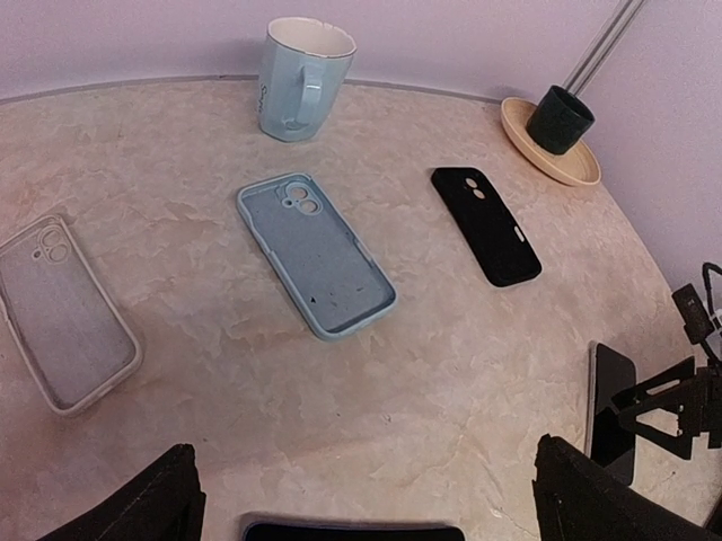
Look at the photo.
Which side edge of the image does the phone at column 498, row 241 manage to be nearer to than the mug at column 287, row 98, right or left?
=> right
If a tool sits on the right side of the phone in the camera's view and pushes it sideways, will the phone move away from the gripper?
=> no
If you push the mug sideways from its left side, as seen from the camera, does it move away from the gripper or toward the gripper?
=> toward the gripper
